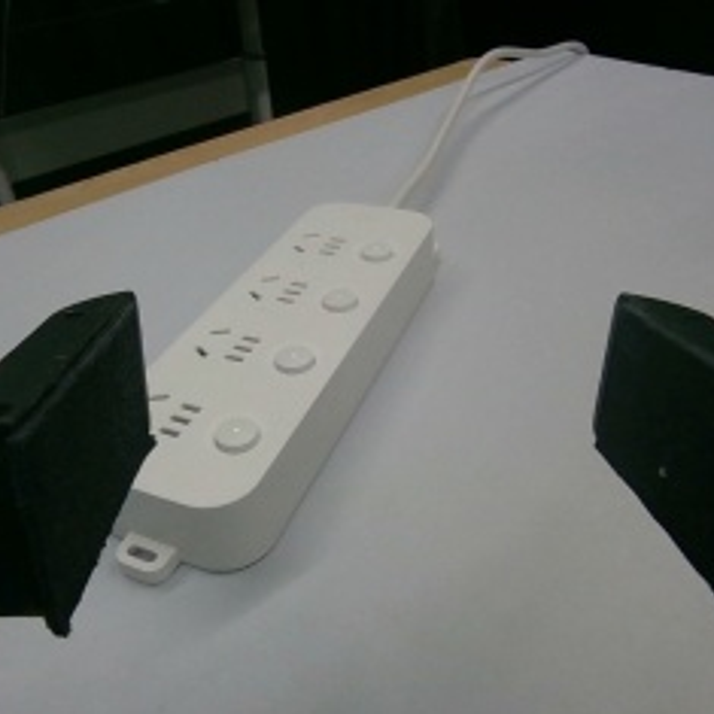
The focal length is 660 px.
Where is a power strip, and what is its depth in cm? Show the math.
Pixel: (262, 375)
Opposite edges: (183, 338), (338, 433)
Apparent size = sqrt((338 - 183)^2 + (433 - 338)^2) = 182 px
Physical size ≈ 7.4 cm
Depth = focal length * physical size / apparent size = 660 * 7.4 / 182 = 26.8 cm
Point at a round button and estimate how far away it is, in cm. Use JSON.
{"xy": [235, 435], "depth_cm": 21.7}
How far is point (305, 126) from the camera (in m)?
0.583
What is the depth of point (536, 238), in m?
0.371
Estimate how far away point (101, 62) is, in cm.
181.4
